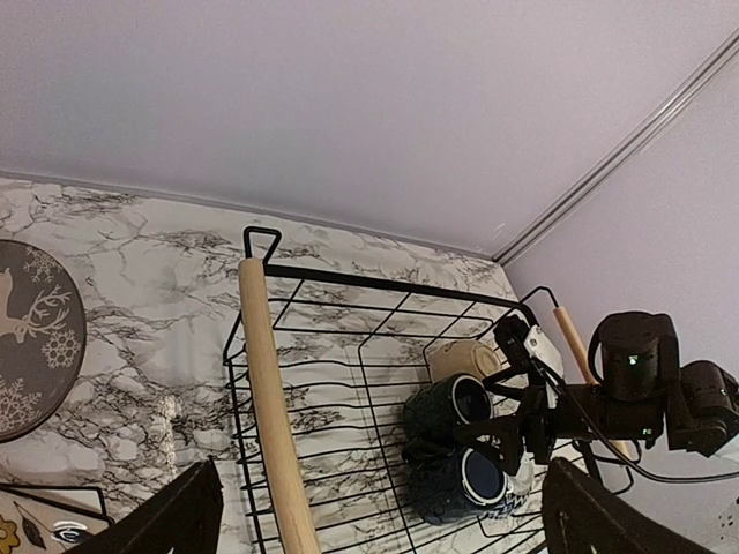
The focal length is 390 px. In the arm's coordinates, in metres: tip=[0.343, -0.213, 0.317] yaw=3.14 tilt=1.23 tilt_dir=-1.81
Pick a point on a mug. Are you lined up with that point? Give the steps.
Mug: at (457, 401)
Spot straight below the gripper: (196, 529)
Gap right in the image ≈ 0.247 m
Gap up in the image ≈ 0.165 m
Image right, in the arm's axes = (cos(yaw), sin(yaw)) = (cos(3.14), sin(3.14)) = (-1.000, 0.002)
Image up, in the arm's axes = (-sin(yaw), cos(yaw)) = (-0.002, -1.000)
Move = gap right * image right + gap up * image up = 0.247 * (-1.000, 0.002) + 0.165 * (-0.002, -1.000) = (-0.247, -0.165) m
Goal = tip + move = (0.343, -0.213) + (-0.247, -0.165) = (0.096, -0.378) m
Distance to move = sqrt((-0.247)^2 + (-0.165)^2) = 0.297 m
Lined up (within 0.02 m)? 0.297 >= 0.02, so no
